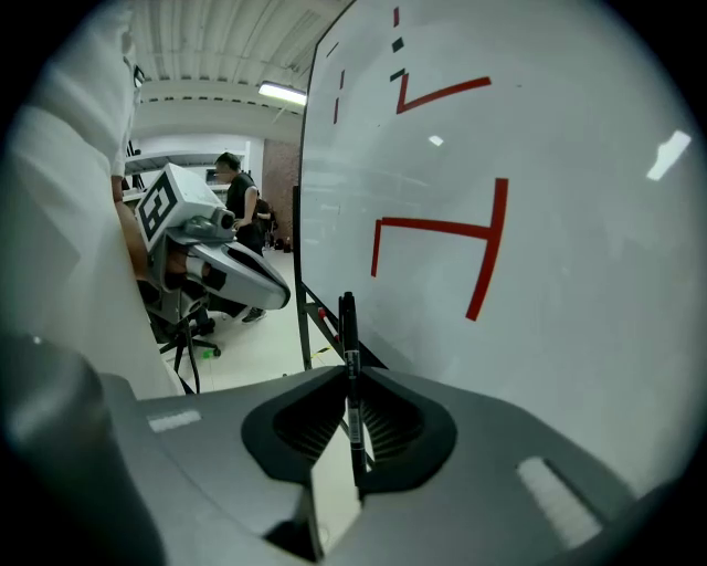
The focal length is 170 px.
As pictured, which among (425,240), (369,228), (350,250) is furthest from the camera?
(350,250)

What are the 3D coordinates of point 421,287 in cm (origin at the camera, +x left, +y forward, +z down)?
(-7.4, 17.7, 0.5)

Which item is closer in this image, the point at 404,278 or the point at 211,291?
the point at 211,291

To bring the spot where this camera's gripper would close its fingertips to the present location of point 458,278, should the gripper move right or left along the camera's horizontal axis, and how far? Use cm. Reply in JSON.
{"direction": "right", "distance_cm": 10.3}

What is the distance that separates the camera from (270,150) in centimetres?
385.9

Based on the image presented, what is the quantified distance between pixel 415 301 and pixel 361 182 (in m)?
0.188

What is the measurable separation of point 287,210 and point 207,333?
3.941 metres

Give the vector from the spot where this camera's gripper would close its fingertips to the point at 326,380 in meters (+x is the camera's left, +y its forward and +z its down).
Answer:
(0.009, -0.020, 0.002)

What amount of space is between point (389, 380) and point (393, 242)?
159 mm

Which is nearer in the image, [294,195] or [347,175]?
[347,175]

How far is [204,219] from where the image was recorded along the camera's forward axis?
13.5 cm

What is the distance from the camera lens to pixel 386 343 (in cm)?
24.1

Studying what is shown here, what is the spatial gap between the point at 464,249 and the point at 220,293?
22.6 cm

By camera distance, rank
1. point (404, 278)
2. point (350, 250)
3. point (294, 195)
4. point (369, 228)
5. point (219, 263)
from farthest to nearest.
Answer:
1. point (294, 195)
2. point (350, 250)
3. point (369, 228)
4. point (404, 278)
5. point (219, 263)

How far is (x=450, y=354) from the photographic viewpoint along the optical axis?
0.507 feet

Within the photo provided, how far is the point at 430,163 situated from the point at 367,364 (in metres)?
0.296

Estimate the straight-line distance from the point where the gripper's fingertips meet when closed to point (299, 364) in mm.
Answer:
1186

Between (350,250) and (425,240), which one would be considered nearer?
(425,240)

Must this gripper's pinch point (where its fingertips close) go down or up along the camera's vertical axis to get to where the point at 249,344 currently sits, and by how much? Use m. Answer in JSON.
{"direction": "down", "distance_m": 0.443}

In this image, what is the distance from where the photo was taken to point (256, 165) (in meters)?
3.822

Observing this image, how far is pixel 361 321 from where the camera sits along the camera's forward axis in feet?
0.936

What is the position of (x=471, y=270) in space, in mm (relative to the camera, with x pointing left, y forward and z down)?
(-102, 129, -12)

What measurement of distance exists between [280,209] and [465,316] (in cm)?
528.2

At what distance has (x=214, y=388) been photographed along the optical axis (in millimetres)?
786

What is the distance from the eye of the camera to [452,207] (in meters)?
0.132

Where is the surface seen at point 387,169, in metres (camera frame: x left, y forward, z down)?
(-0.041, 0.185, -0.144)

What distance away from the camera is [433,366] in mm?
173
